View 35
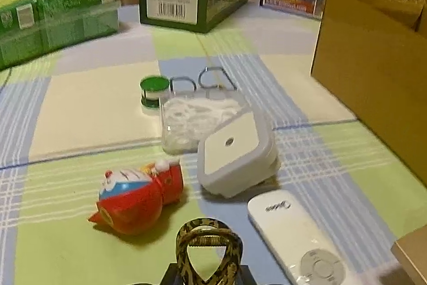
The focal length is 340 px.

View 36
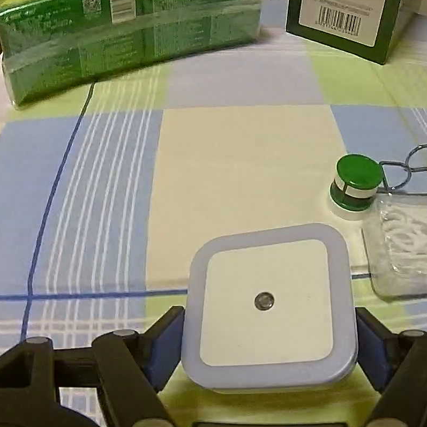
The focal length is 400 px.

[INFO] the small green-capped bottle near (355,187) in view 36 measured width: 27 mm.
